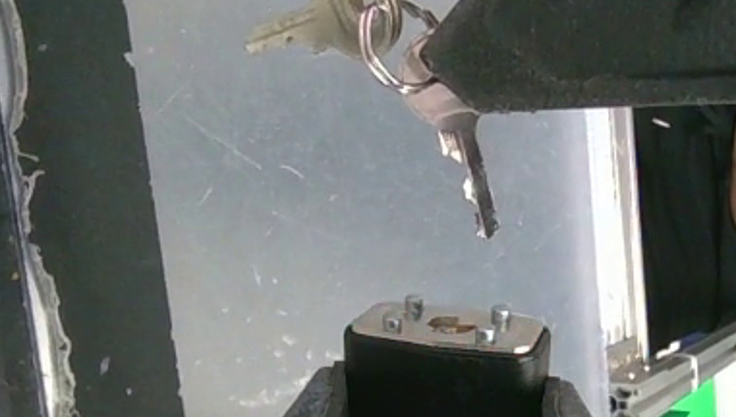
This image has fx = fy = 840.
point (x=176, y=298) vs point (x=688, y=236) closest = Point (x=176, y=298)
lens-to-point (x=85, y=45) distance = 0.35 meters
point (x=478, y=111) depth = 0.12 meters
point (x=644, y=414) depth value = 0.64 meters
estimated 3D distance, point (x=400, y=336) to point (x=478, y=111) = 0.04 meters
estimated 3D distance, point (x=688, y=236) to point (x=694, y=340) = 0.12 meters
